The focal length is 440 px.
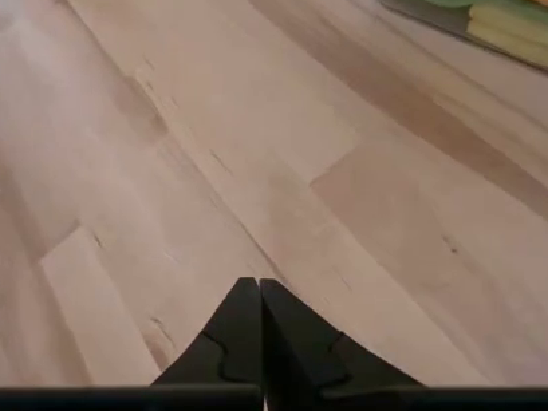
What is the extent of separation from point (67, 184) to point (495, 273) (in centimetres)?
29.3

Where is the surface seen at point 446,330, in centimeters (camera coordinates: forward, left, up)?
(23.4, -8.9, -6.5)

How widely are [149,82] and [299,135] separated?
0.14 m

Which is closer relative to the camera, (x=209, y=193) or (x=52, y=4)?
(x=209, y=193)

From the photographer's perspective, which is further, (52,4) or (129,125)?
(52,4)

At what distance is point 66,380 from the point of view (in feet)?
0.86

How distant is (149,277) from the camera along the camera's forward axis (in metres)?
0.28

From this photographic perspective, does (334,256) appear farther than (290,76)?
No

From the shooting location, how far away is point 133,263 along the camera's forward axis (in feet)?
0.94

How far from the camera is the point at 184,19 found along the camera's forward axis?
14.30 inches

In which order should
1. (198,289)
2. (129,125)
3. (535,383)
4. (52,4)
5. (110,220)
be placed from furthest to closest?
(52,4) > (129,125) > (110,220) > (198,289) > (535,383)

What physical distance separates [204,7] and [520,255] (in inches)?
11.60

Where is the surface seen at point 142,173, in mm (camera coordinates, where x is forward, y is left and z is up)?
(312, 97, 24)

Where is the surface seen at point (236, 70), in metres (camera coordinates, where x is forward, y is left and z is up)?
(0.330, 0.029, 0.102)

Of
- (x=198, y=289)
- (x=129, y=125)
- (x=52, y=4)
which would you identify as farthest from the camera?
(x=52, y=4)

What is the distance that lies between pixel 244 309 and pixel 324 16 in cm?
29.8

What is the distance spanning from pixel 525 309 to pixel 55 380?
0.910ft

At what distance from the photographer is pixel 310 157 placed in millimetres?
289

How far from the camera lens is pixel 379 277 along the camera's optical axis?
25.0cm

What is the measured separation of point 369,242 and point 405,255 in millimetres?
21

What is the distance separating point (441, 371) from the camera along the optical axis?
22.7 centimetres

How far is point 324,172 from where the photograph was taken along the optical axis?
28.3 cm

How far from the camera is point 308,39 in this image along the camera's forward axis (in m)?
0.33
